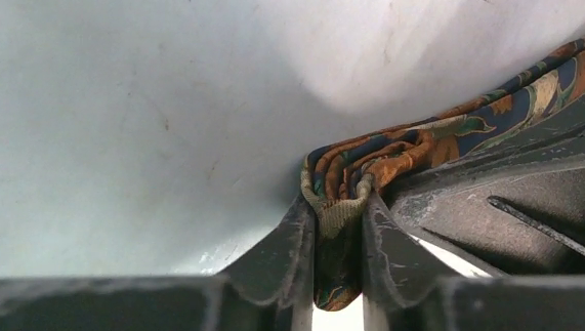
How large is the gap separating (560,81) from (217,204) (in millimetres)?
218

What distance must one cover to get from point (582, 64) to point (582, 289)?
0.292 m

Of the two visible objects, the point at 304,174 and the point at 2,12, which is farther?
the point at 304,174

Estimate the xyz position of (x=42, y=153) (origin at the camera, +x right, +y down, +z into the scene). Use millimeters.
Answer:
(-50, -3, 95)

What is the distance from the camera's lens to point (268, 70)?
4.83 inches

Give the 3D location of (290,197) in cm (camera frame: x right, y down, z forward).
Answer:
(0.0, 1.0, 14.9)

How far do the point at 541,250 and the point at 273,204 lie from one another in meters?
0.101

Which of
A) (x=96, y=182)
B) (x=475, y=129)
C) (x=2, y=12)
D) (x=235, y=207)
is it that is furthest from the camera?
(x=475, y=129)

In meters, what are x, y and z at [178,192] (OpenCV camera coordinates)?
(-0.029, 0.007, 0.120)

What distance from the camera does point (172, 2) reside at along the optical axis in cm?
9.9

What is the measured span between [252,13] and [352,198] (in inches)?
2.39

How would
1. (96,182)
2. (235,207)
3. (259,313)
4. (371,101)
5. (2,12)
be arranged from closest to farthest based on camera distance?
(259,313)
(2,12)
(96,182)
(235,207)
(371,101)

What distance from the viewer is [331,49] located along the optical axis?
5.30 inches

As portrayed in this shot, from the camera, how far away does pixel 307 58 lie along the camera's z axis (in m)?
0.130

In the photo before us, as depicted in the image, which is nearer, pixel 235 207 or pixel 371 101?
pixel 235 207

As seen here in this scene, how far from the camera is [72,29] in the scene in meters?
0.089

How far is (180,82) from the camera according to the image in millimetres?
108

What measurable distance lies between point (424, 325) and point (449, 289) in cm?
1.1

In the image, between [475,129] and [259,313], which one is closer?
[259,313]

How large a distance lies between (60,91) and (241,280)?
53 millimetres

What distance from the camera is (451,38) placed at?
17.5 cm

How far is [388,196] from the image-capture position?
149 millimetres

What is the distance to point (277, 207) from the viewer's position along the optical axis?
0.479 feet
